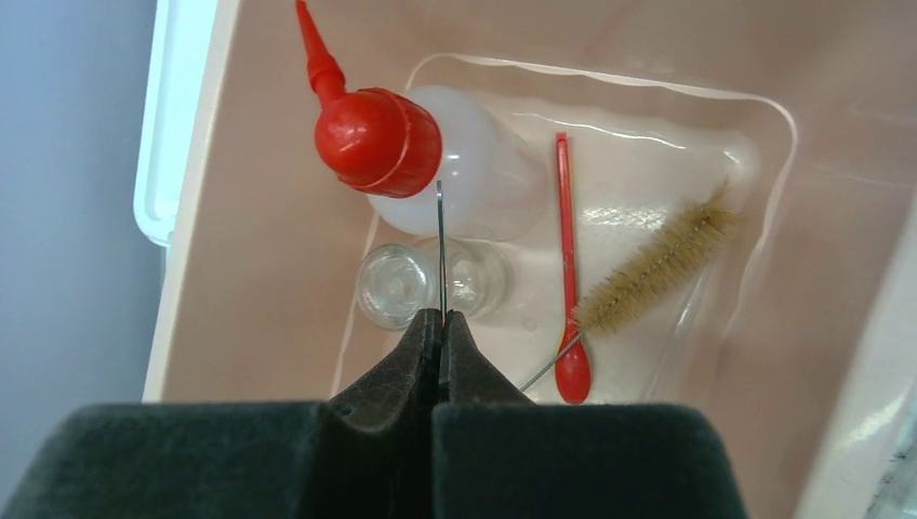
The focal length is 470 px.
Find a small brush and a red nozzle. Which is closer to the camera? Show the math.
Small brush: pixel (666, 262), depth ≈ 23.1 cm
Red nozzle: pixel (376, 132), depth ≈ 13.5 cm
Depths: 13.5 < 23.1
Answer: red nozzle
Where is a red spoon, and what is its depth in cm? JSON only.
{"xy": [571, 368], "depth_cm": 24.6}
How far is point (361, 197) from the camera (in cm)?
24.4
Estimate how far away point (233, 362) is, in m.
0.202
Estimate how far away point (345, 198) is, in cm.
23.4
